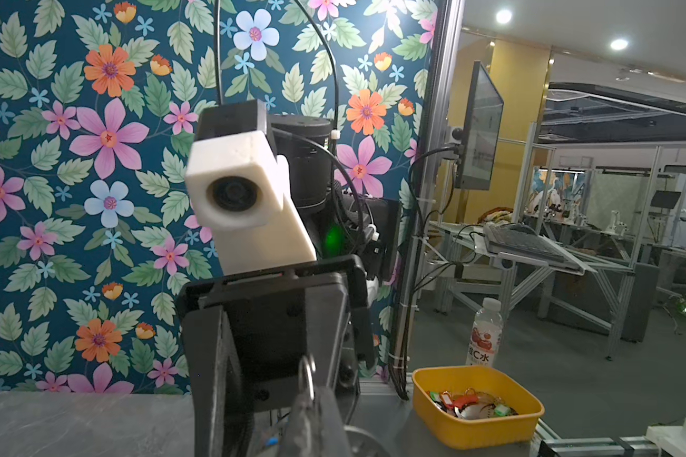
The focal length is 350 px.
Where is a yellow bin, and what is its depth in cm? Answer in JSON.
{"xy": [461, 434], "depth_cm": 63.9}
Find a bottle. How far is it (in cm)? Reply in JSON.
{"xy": [486, 333], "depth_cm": 86.5}
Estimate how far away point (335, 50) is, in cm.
72.5
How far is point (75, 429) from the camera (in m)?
0.584
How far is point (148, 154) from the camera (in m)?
0.698
